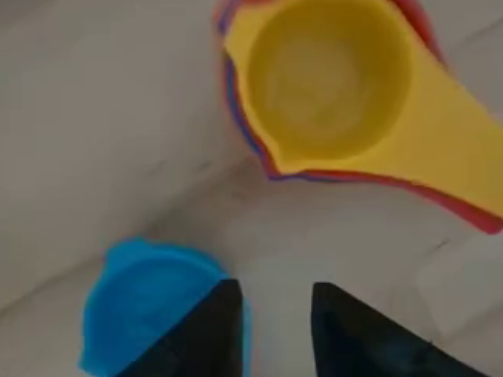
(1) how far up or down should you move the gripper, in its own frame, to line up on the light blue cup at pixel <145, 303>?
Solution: Down by 6.0 cm
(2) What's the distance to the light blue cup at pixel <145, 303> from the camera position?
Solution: Roughly 23.5 cm
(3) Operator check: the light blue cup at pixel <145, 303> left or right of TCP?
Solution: Left
